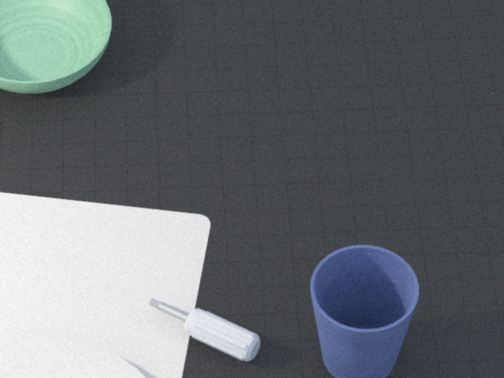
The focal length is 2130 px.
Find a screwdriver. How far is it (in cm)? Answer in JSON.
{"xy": [215, 331], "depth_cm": 183.6}
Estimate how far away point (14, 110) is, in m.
2.03
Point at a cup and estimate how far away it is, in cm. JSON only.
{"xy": [362, 303], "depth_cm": 184.7}
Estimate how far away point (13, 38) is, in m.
2.08
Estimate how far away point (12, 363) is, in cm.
182.9
